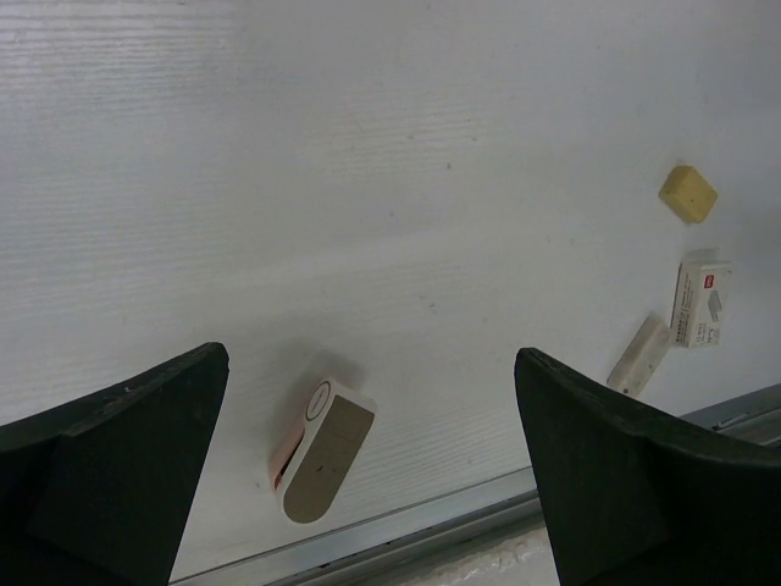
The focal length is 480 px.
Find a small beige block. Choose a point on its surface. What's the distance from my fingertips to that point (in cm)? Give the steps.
Where the fingertips would meet: pixel (367, 354), depth ≈ 14.9 cm
Small beige block: pixel (687, 192), depth ≈ 29.0 cm
Forward = object depth − fingertip depth = 29.0 − 14.9 = 14.1 cm
Right of the fingertips ≈ 19.1 cm
Down from the fingertips ≈ -8.3 cm
Straight-line distance = √(forward² + right² + down²) = √(14.1² + 19.1² + (-8.3)²) = 25.1 cm
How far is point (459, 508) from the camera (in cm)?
29.9
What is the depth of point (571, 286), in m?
0.288
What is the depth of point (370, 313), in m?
0.248
